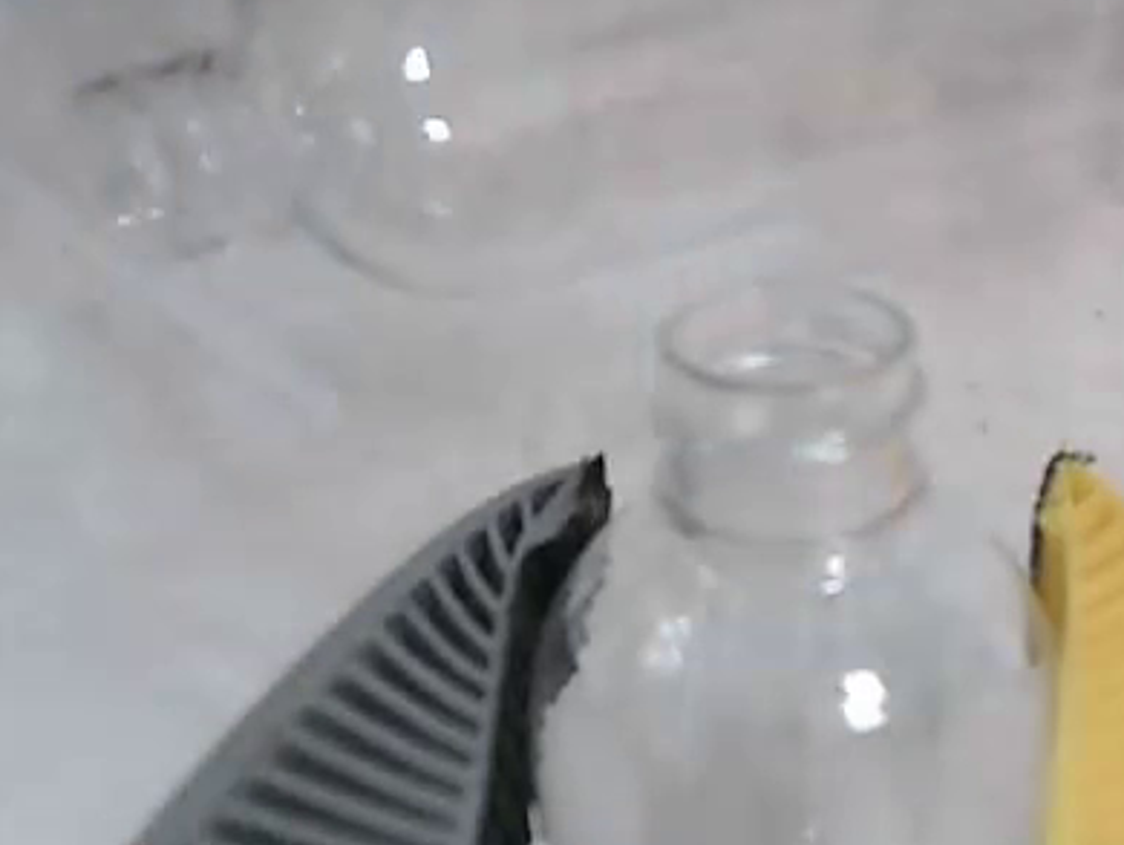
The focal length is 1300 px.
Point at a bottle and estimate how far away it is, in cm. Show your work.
Position in the image: (794, 690)
Endpoints: (549, 635), (1048, 641)
Size in pixels = √((1048 - 549)² + (641 - 635)²) = 499 px
Real size ≈ 4.1 cm
Distance = focal length · real size / size in pixels = 1300 · 4.1 / 499 = 10.7 cm
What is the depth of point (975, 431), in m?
0.162
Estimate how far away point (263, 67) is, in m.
0.154
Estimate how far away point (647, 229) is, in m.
0.158
